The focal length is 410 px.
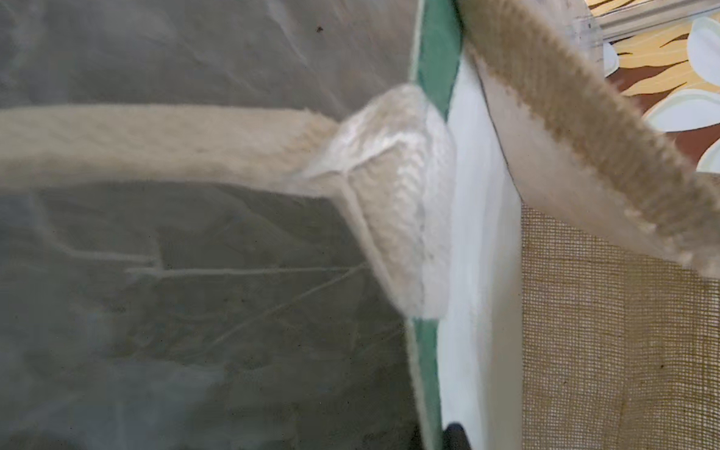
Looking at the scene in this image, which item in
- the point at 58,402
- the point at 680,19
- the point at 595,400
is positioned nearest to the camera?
the point at 58,402

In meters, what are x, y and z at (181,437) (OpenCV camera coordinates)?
(-0.052, 0.061, 0.139)

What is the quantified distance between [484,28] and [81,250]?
11.5cm

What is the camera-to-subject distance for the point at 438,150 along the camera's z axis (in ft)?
0.240

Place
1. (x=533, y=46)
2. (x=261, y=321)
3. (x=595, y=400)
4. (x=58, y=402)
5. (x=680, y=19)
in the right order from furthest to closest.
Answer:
(x=680, y=19)
(x=595, y=400)
(x=261, y=321)
(x=58, y=402)
(x=533, y=46)

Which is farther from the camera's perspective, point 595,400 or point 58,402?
point 595,400

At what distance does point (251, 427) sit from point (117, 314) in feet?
0.192

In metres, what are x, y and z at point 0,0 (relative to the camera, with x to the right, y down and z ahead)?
(-0.083, -0.050, 0.114)

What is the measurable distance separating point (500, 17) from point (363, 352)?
0.151 m

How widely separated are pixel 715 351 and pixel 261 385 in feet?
0.722

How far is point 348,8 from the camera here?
0.194 meters

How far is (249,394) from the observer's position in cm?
15.5

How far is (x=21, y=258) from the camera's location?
0.115m

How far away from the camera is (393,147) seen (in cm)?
7.0

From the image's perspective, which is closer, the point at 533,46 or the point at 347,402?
the point at 533,46

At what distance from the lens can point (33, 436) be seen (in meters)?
0.116

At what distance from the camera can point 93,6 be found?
0.126 m

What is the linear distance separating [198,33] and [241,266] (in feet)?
0.242

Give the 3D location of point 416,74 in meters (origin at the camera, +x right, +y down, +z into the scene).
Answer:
(0.010, -0.025, 0.071)

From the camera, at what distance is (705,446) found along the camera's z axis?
0.185 meters

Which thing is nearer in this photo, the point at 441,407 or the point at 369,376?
the point at 441,407

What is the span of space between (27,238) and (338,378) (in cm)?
11.3

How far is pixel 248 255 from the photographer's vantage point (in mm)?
155
